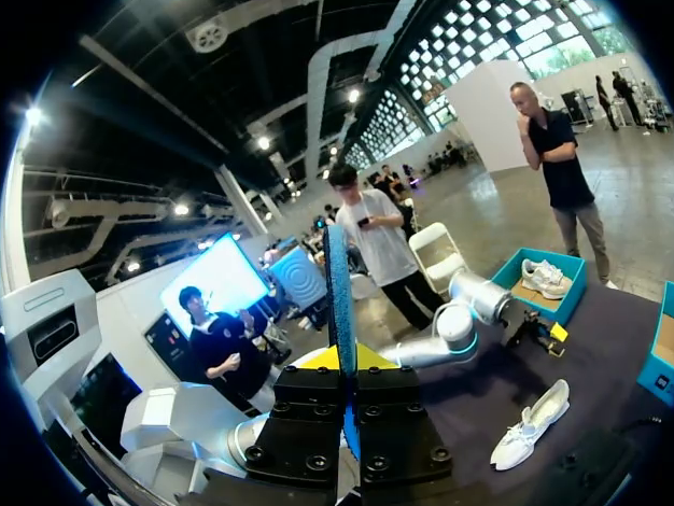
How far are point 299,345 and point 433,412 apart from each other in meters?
3.196

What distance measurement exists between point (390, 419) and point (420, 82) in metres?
7.764

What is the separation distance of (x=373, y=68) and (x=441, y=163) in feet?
12.429

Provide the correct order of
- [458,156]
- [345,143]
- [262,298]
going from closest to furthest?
1. [262,298]
2. [458,156]
3. [345,143]

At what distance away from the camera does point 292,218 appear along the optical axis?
6717mm

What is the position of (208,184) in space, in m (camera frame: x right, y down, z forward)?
(-3.554, -1.896, 5.328)

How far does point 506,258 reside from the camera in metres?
2.072

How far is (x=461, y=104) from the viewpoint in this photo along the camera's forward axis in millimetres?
4462

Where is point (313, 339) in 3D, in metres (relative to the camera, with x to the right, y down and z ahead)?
(-0.375, 1.355, 3.367)

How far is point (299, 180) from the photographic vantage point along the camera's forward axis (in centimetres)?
717.7

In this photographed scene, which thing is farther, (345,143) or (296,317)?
(345,143)

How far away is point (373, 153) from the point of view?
7222mm

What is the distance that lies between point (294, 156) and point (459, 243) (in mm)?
5851

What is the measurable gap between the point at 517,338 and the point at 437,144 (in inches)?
301.12

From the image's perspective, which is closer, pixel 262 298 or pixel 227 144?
pixel 262 298

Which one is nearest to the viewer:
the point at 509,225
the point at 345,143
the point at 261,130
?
the point at 509,225

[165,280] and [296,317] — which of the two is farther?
[296,317]

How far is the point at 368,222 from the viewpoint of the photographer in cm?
162.7

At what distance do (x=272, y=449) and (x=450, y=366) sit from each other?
90.1 centimetres

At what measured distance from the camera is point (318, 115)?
541.3 centimetres

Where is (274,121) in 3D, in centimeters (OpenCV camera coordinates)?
(-165.0, -337.9, 495.4)

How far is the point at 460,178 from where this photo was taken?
5.899 meters

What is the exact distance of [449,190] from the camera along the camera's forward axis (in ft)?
18.243
